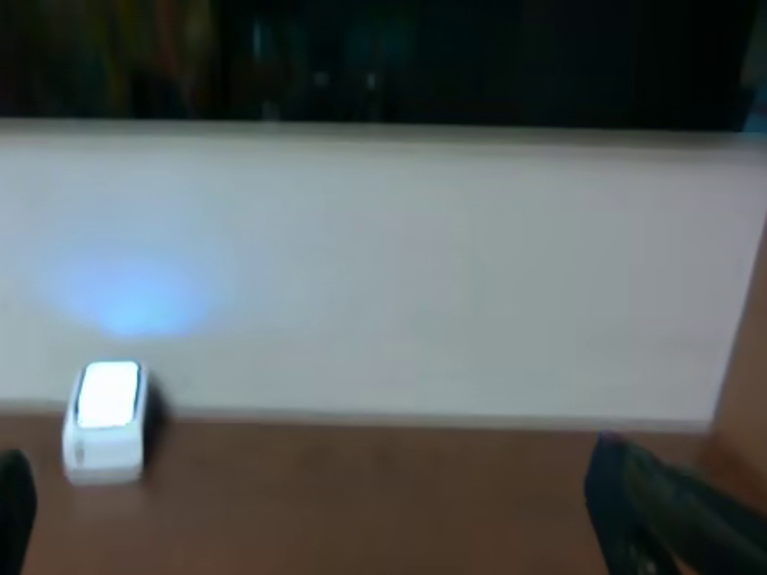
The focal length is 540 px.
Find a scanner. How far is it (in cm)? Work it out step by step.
Location: (106, 423)
Endpoints: (104, 362), (104, 483)
Size in the image = 483 − 362 = 121 px
Actual size ≈ 14.7 cm
Depth = focal length × actual size / size in the image = 540 × 14.7 / 121 = 65.6 cm
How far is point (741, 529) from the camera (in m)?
0.063
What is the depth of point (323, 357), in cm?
72.0
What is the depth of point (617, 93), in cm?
59.0
